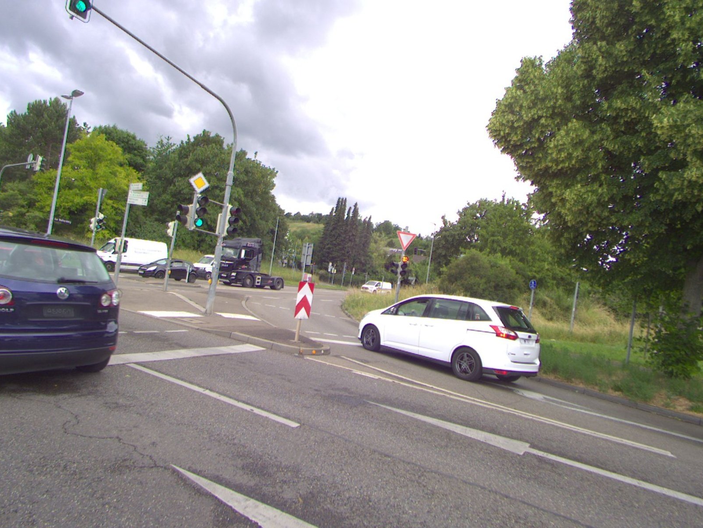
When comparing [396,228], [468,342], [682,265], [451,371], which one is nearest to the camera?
[468,342]

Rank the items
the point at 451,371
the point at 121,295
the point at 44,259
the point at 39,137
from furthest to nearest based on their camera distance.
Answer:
the point at 39,137 > the point at 451,371 > the point at 44,259 > the point at 121,295

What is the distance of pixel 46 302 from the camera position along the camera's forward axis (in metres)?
3.74

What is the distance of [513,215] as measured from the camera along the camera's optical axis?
36.0 meters

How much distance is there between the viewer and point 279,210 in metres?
73.6

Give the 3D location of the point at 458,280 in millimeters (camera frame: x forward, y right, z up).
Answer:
(27359, 6659, -967)

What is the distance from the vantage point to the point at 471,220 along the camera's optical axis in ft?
146

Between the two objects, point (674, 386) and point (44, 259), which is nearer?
point (44, 259)

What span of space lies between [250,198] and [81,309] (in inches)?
2540

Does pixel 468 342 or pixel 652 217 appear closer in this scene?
pixel 468 342

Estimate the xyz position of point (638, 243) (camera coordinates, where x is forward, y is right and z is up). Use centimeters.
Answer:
(1076, 686, 47)

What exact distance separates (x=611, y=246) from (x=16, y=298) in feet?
44.1

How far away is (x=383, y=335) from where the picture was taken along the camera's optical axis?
415 inches

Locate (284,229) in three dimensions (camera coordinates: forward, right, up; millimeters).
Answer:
(71877, -11146, 5489)

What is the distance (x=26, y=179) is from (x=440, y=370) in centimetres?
5869

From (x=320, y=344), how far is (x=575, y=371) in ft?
21.3

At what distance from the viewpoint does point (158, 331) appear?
8.69 m

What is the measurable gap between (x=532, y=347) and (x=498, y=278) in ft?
61.4

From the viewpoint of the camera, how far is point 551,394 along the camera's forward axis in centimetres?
893

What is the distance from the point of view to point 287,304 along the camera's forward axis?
2205 centimetres

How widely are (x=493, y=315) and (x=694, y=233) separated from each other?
17.3ft

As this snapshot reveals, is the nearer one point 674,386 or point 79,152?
point 674,386

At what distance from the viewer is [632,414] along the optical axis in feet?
27.0
